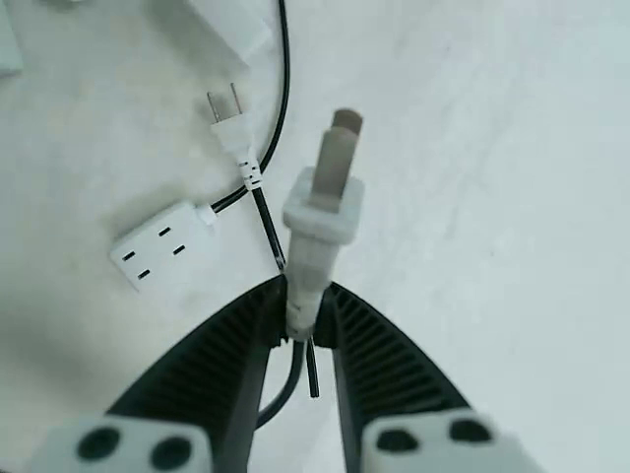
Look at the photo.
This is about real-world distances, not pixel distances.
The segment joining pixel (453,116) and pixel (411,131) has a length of 2.4 centimeters.
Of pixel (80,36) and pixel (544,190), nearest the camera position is pixel (80,36).
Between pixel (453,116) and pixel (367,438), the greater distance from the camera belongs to pixel (453,116).
